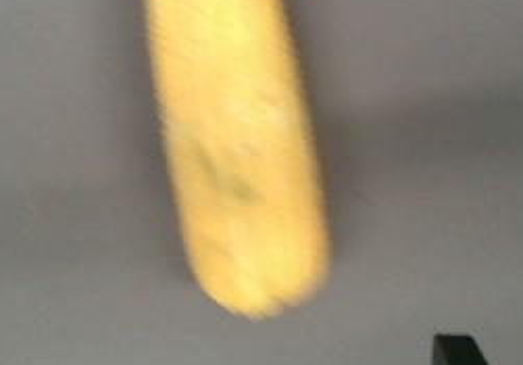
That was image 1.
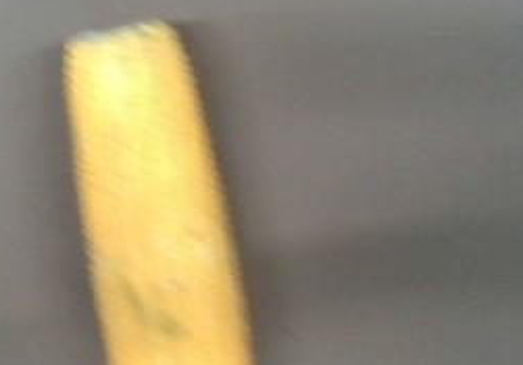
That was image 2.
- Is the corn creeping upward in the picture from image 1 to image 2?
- no
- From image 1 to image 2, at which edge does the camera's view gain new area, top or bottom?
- top
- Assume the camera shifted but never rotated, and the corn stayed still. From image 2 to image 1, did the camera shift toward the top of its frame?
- no
